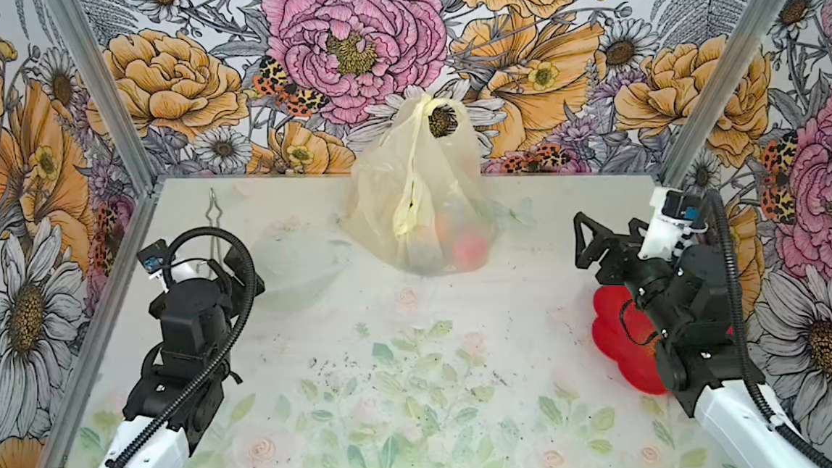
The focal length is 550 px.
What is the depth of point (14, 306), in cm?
83.4
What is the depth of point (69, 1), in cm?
93.4
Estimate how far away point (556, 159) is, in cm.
125.7
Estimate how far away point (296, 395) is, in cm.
92.1
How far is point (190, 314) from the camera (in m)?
0.575
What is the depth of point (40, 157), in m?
0.900
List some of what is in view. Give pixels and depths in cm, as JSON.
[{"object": "translucent yellowish plastic bag", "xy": [419, 199], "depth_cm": 93.1}]
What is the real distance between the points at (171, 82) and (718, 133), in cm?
110.3
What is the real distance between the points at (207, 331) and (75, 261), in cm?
55.3
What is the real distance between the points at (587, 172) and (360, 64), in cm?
59.5
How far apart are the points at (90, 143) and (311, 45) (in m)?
0.465
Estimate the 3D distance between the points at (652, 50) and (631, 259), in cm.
54.9
